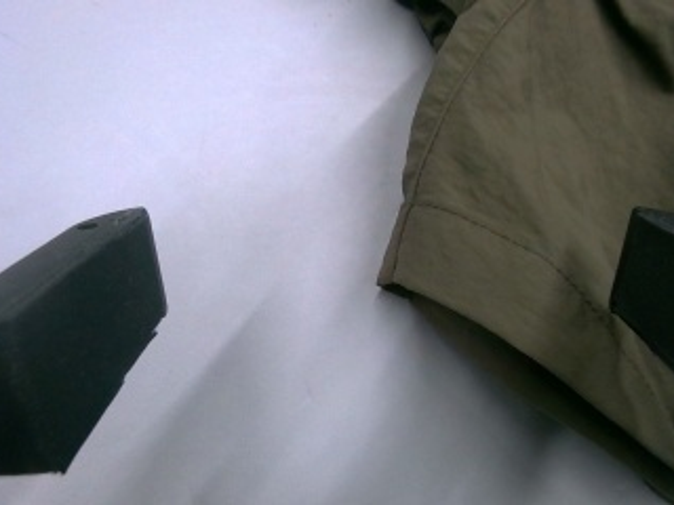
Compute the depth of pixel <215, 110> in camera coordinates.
153 millimetres from the camera.
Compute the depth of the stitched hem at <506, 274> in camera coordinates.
97 millimetres from the camera.
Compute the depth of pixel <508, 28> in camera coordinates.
123 millimetres from the camera.
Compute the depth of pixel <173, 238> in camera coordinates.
130 millimetres from the camera.
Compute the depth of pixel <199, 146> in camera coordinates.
145 millimetres from the camera.
